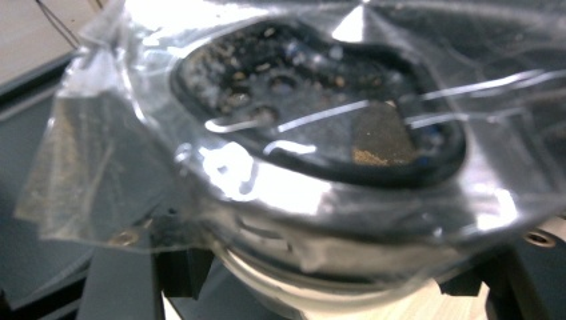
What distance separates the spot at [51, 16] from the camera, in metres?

1.52 m

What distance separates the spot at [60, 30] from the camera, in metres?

1.58 m

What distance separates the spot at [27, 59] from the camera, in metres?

1.54 m

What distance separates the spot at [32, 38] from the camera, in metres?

1.51 m

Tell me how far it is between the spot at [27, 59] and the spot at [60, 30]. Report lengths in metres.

0.23 m

